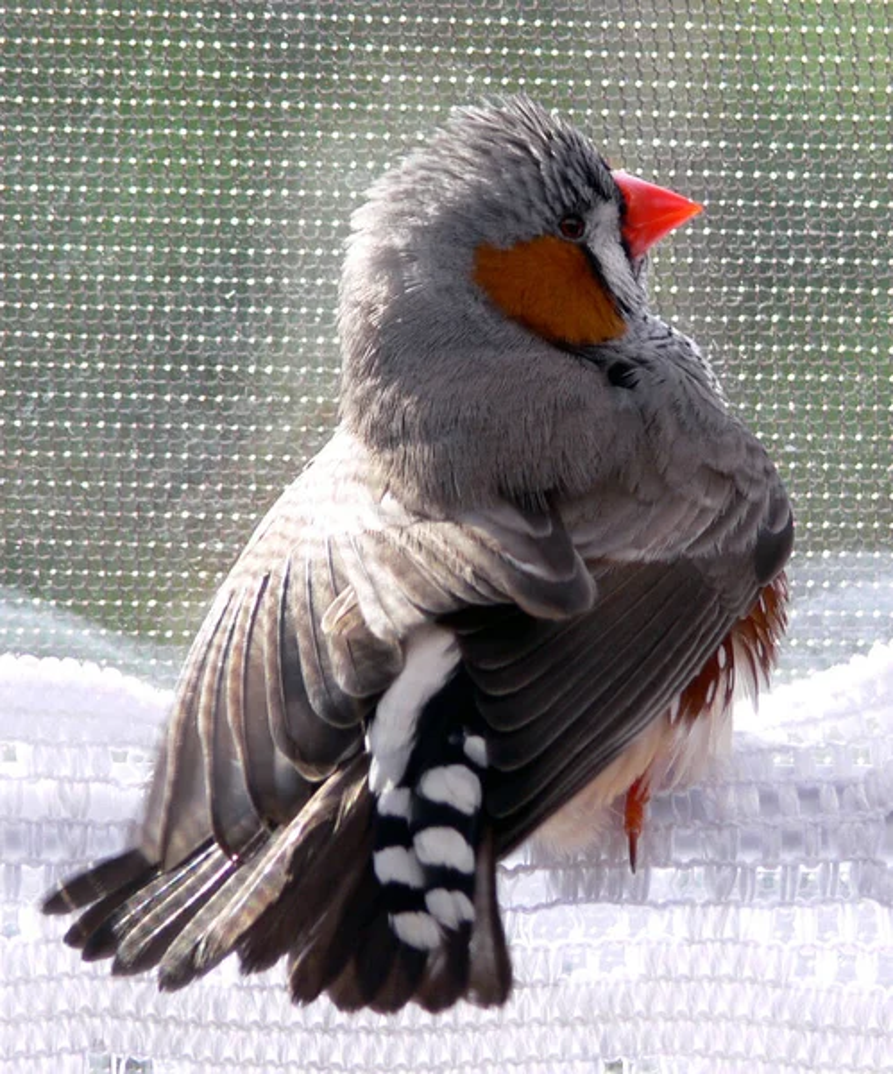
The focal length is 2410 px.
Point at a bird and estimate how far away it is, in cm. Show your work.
Pixel: (459, 598)
Endpoints: (294, 999), (645, 183)
Span in pixels = √((645 - 294)² + (999 - 183)²) = 888 px
Physical span ≈ 8.6 cm
Depth = focal length · physical span / span in pixels = 2410 · 8.6 / 888 = 23.3 cm
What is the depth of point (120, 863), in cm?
21.7
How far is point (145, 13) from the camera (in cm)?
26.6
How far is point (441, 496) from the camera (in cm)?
23.9
